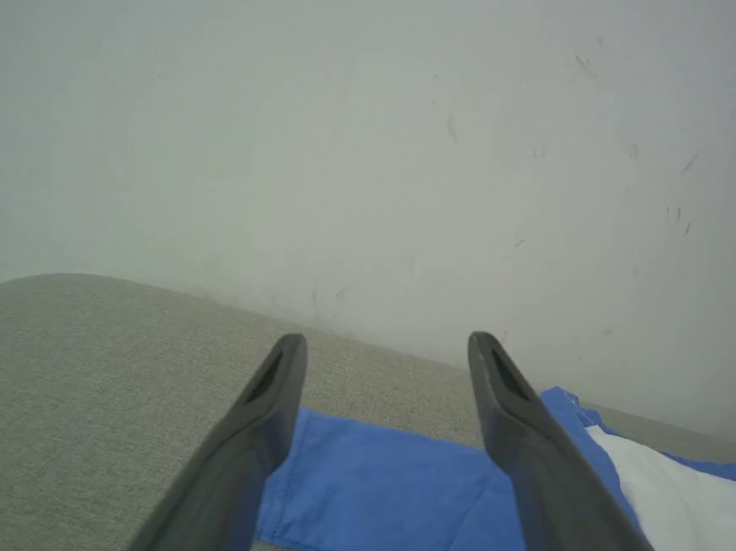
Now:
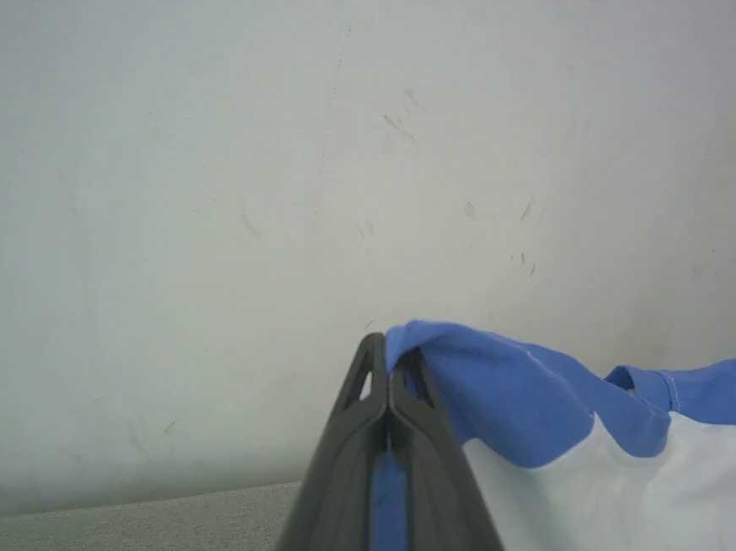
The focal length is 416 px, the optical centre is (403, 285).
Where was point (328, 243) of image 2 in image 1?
[505, 157]
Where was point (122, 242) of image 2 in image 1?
[364, 124]
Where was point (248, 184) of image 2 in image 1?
[460, 95]
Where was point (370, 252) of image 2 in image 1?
[537, 173]
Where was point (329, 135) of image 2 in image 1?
[529, 65]
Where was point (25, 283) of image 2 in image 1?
[295, 141]
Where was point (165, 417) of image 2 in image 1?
[341, 281]
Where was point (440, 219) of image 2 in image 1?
[603, 154]
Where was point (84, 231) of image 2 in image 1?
[343, 111]
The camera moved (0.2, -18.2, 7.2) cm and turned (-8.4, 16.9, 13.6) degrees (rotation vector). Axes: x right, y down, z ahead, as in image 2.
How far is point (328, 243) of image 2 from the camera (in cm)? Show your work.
Match in image 1: (505, 157)
Lens distortion: small
Without the rotation = (505, 157) rotated by (8.4, -16.9, -13.6) degrees = (342, 83)
Shift in y = 83 − 243 = -160 px
Pixels from centre = 83 − 285 = -202 px
Depth = (focal length × move down − pixels from centre × move ahead) ÷ shift = (416 × (-18.2) − (-202) × 7.2) ÷ (-160) = (-7571.2 − (-1454.4)) ÷ (-160) = -6116.8 ÷ (-160) = 38.2 cm
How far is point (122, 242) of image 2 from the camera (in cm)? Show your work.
Match in image 1: (364, 124)
Lens distortion: small
Without the rotation = (364, 124) rotated by (8.4, -16.9, -13.6) degrees = (173, 62)
Shift in y = 62 − 242 = -180 px
Pixels from centre = 62 − 285 = -223 px
Depth = (focal length × move down − pixels from centre × move ahead) ÷ shift = (416 × (-18.2) − (-223) × 7.2) ÷ (-180) = (-7571.2 − (-1605.6)) ÷ (-180) = -5965.6 ÷ (-180) = 33.1 cm
